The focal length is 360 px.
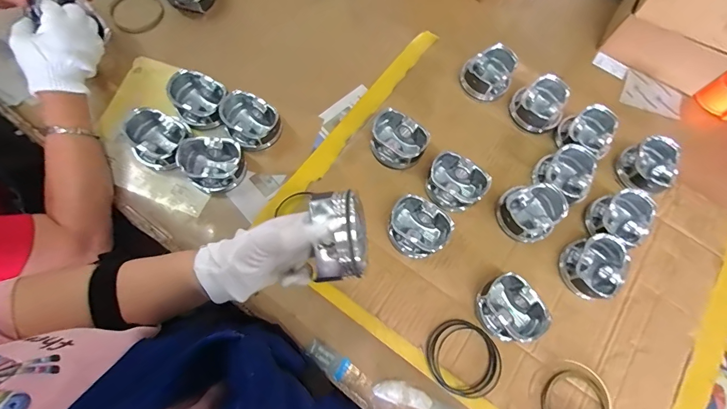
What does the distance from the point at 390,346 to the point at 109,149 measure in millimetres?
495

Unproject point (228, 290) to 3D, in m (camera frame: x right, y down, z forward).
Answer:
(-0.116, 0.074, 0.310)

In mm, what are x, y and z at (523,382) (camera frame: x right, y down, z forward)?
(213, 238, 480)

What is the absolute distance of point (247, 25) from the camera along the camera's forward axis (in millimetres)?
652

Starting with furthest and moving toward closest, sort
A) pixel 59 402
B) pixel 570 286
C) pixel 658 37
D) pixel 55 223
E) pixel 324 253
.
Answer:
pixel 658 37, pixel 570 286, pixel 55 223, pixel 324 253, pixel 59 402

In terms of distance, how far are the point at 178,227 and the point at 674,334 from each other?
0.722 meters

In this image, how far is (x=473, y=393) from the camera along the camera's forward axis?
475 millimetres

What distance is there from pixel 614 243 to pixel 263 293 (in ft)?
1.653

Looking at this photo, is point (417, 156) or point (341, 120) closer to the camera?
point (417, 156)

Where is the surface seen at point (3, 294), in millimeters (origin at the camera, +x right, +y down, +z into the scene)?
(-285, 71, 285)

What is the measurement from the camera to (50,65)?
1.482ft

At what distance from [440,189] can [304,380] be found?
0.312m

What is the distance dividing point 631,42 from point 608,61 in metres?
0.042

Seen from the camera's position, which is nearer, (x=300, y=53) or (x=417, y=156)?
(x=417, y=156)

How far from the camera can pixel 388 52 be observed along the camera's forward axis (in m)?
0.774

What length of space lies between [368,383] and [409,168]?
12.30 inches

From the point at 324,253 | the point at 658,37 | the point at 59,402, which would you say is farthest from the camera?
the point at 658,37

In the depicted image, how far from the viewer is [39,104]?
0.542m

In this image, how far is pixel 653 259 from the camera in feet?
1.771

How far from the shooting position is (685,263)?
539 millimetres

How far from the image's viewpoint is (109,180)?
0.509m

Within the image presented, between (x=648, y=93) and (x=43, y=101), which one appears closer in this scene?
(x=43, y=101)

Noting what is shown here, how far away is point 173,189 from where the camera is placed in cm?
53.2
